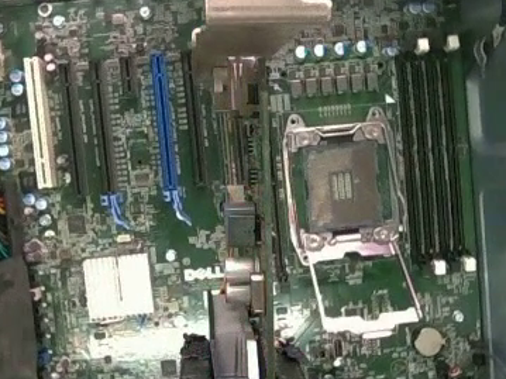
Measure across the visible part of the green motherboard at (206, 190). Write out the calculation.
True size ~ 30.5 cm
Edge pixels: (26, 216), (468, 153)
Size in pixels = sqrt((468 - 26)**2 + (216 - 153)**2) = 446 px
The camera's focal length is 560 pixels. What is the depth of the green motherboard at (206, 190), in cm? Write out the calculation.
Depth = focal length * true size / size in pixels = 560 * 30.5 / 446 = 38.3 cm
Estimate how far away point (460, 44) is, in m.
0.378
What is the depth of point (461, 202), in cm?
37.8
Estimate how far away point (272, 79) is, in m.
0.376
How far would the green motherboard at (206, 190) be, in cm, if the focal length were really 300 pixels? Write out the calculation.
Depth = focal length * true size / size in pixels = 300 * 30.5 / 446 = 20.5 cm
